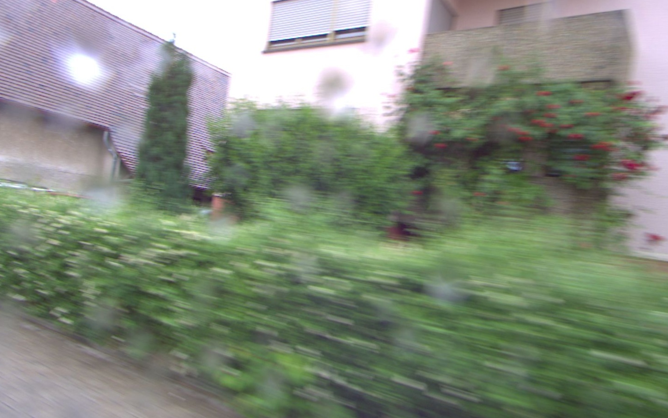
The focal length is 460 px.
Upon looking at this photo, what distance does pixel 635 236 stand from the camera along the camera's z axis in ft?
29.1

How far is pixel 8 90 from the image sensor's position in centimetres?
1354

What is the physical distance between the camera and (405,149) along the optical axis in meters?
9.50

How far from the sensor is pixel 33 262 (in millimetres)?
4970

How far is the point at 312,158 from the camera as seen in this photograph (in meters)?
7.18

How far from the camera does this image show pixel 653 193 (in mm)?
8800

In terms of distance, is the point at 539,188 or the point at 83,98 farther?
the point at 83,98

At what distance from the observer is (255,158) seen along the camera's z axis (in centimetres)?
748

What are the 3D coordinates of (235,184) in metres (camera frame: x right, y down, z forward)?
(-1.72, -0.40, 7.95)

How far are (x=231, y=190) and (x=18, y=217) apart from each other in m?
3.45

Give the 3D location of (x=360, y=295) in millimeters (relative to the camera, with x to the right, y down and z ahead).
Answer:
(169, 528, 2870)

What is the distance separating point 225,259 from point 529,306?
2.19 metres

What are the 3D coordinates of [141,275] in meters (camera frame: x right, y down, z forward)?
(-1.68, 0.56, 3.92)

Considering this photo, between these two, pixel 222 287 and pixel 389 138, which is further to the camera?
pixel 389 138

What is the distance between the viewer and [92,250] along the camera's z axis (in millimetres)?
4451

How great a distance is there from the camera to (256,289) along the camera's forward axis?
3331mm

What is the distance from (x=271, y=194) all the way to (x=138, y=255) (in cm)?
344

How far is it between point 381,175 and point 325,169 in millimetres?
919

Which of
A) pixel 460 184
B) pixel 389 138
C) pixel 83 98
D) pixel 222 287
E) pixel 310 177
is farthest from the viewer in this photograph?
pixel 83 98

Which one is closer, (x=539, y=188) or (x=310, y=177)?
(x=310, y=177)

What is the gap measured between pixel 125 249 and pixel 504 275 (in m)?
3.19

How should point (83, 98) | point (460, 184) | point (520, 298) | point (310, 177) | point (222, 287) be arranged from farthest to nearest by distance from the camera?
point (83, 98), point (460, 184), point (310, 177), point (222, 287), point (520, 298)

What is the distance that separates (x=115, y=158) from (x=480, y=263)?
15722 mm
